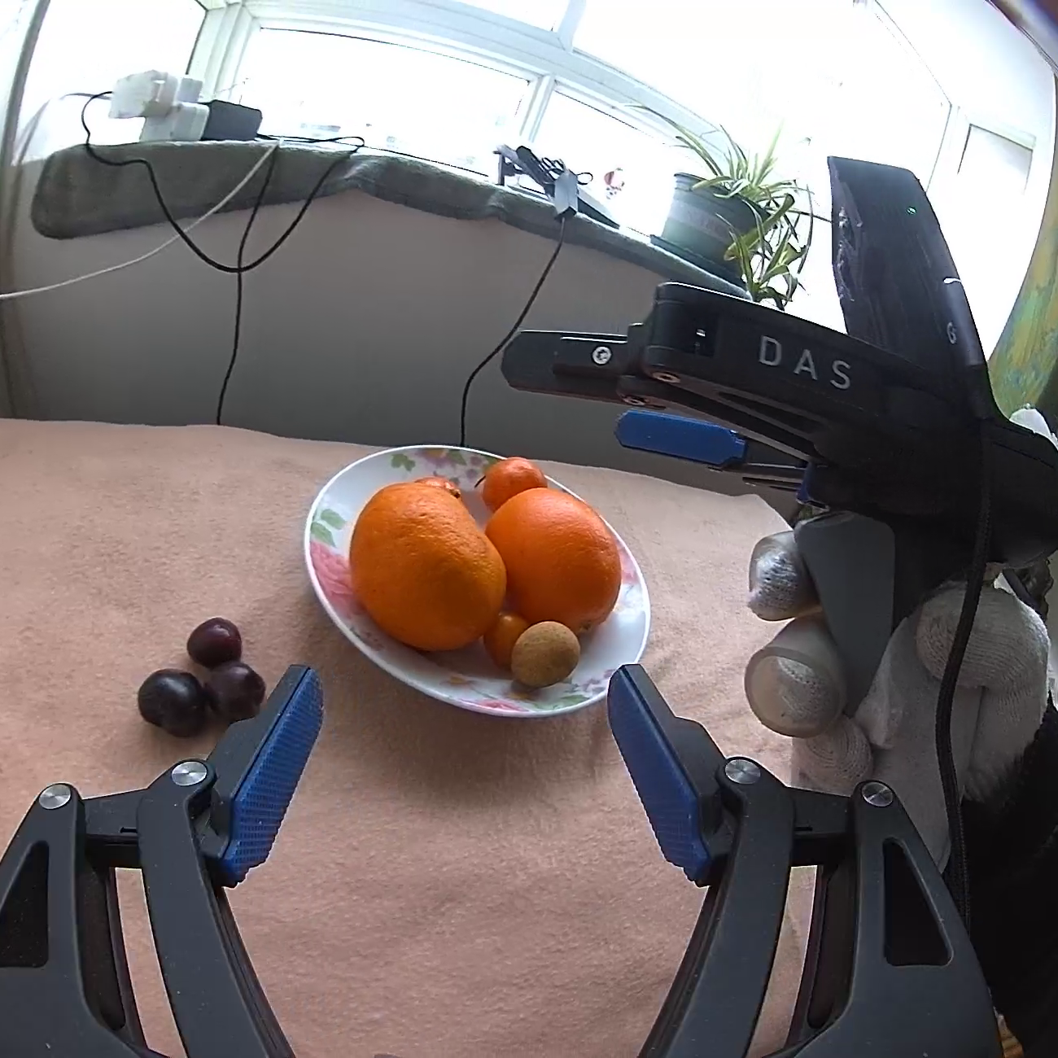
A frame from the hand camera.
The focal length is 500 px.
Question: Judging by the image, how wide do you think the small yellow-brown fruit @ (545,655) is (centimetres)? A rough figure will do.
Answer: 3 centimetres

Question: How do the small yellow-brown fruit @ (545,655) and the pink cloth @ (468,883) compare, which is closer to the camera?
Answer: the pink cloth

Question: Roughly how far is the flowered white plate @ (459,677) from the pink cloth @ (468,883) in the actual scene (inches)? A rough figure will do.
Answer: 3 inches

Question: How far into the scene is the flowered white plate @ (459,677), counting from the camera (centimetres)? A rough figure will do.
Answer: 20 centimetres

